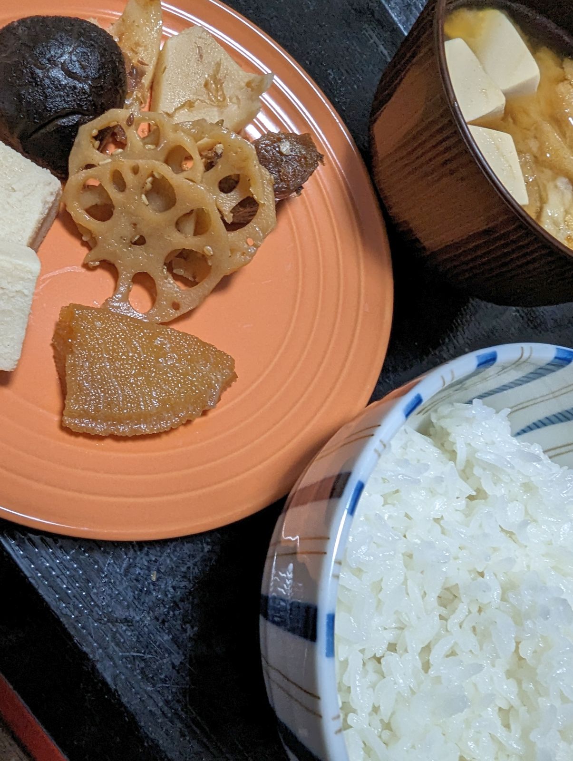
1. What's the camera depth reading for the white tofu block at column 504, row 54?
20.8 centimeters.
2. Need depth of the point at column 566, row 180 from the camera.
20.9 centimeters.
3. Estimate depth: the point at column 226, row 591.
19.1 centimeters.
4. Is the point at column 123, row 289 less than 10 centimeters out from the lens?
No.
